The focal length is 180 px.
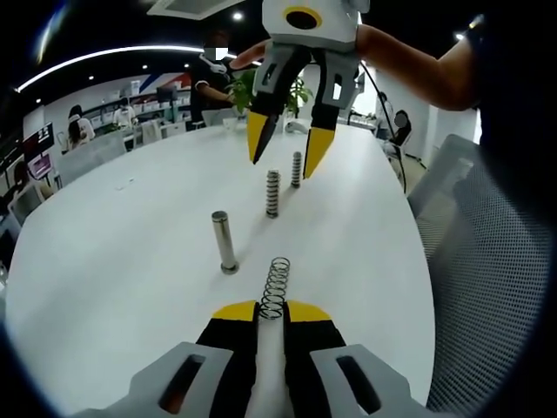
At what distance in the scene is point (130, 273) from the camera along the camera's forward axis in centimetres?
13.9

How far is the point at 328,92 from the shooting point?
126 mm

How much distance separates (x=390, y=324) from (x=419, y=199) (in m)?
0.269

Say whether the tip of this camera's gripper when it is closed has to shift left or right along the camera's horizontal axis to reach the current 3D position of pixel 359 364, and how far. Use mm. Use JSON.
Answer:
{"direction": "right", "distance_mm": 24}

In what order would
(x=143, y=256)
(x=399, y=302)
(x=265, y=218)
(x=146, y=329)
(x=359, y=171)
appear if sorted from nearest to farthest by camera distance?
1. (x=146, y=329)
2. (x=399, y=302)
3. (x=143, y=256)
4. (x=265, y=218)
5. (x=359, y=171)

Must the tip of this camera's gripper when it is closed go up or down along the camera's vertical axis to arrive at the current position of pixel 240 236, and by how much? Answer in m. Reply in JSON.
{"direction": "up", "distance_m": 0.036}

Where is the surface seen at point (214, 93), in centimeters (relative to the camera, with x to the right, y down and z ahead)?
(-43.9, -88.4, 107.0)

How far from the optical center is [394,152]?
2.311m

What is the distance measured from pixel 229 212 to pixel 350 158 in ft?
1.332

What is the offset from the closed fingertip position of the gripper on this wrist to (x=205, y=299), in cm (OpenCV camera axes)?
(-5.9, 0.8, 1.4)

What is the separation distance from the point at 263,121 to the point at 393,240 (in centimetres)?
19.5

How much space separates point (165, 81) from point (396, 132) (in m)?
5.281

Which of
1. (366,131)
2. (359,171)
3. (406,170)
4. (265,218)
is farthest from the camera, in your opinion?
(406,170)

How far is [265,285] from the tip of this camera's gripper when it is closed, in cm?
3.1

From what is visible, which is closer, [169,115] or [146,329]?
[146,329]

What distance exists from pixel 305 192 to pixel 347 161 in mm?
242

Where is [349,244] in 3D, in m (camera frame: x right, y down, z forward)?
(0.080, 0.030, 0.186)

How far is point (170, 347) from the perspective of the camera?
0.089 meters

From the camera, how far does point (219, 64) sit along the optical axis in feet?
3.384

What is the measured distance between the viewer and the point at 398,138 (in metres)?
2.208

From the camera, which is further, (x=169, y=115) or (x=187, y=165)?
(x=169, y=115)

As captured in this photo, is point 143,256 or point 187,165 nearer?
point 143,256

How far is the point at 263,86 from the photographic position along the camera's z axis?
13.9cm

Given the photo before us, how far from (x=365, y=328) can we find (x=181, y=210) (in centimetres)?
25.6

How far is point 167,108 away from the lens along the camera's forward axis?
3084mm

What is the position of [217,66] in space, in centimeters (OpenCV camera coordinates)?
(-44.5, -114.3, 101.7)

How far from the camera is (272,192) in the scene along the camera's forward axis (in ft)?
0.695
